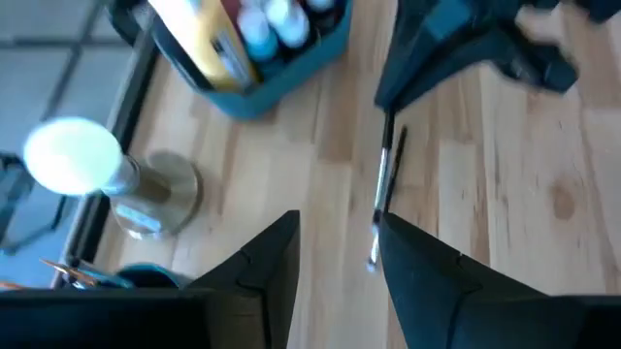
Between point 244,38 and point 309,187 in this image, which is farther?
point 309,187

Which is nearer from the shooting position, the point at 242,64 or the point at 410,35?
the point at 410,35

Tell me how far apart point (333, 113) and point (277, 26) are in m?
0.108

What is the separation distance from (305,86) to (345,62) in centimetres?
5.7

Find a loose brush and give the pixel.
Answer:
(381, 174)

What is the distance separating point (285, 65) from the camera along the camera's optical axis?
13.08 inches

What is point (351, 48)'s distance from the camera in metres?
0.382

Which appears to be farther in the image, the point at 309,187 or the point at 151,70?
the point at 151,70

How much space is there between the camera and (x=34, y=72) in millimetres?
1717

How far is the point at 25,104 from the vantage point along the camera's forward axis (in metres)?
1.647

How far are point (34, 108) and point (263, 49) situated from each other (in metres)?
1.940

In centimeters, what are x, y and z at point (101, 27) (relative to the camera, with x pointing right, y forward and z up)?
(-119.0, 175.4, 84.4)

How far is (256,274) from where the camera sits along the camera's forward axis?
6.4 cm

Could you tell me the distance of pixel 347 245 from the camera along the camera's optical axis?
12.11 inches

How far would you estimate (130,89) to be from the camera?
0.400 metres

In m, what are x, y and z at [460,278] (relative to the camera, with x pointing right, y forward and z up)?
(0.030, 0.063, -0.021)

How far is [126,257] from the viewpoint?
34.1cm

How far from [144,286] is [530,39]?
323 mm
